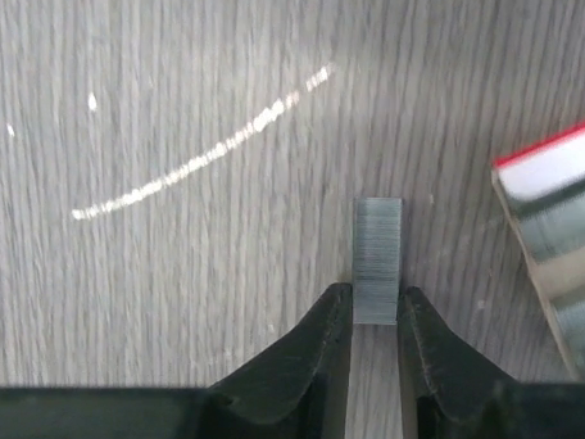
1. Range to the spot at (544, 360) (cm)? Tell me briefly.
Approximately 14.6cm.
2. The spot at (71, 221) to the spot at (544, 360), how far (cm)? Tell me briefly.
Around 13.4cm.
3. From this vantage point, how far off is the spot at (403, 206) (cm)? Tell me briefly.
Somewhere near 14.1cm.
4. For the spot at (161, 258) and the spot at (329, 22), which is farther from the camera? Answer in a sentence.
The spot at (161, 258) lies farther out.
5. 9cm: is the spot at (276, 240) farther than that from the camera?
yes
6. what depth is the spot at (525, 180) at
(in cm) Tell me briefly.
Somewhere near 12.1cm.
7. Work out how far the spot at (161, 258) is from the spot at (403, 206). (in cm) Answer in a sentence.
My estimate is 6.7cm.
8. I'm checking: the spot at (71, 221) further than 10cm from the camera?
yes
